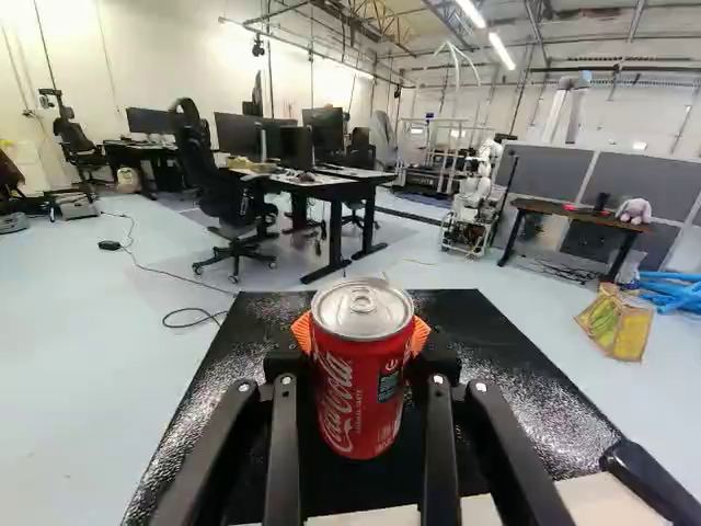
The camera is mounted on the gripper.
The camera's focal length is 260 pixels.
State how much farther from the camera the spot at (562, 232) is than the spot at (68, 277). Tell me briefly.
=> Depth-wise, the spot at (562, 232) exceeds the spot at (68, 277) by 0.91m.
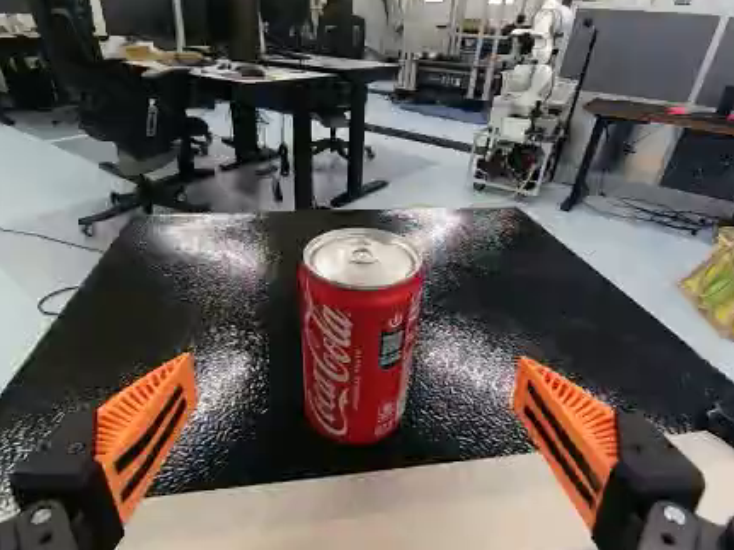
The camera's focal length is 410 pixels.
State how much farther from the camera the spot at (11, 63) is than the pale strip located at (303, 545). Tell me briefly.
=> Depth-wise, the spot at (11, 63) exceeds the pale strip located at (303, 545) by 3.92m.
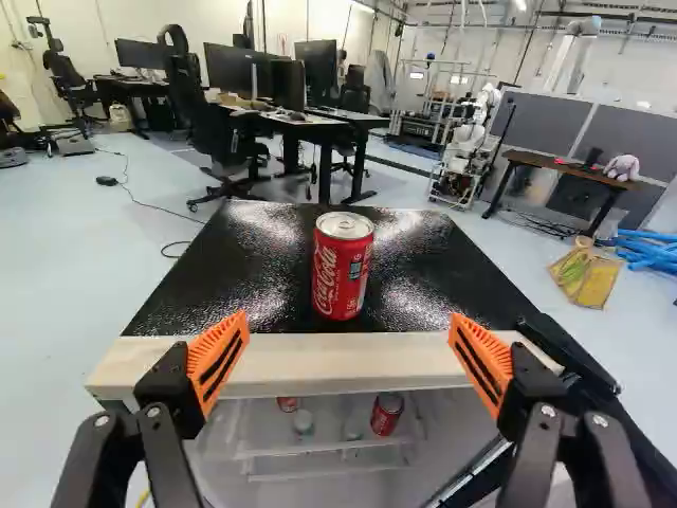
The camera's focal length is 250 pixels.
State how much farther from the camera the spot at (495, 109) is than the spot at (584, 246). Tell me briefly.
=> Depth-wise, the spot at (495, 109) exceeds the spot at (584, 246) by 0.95m.
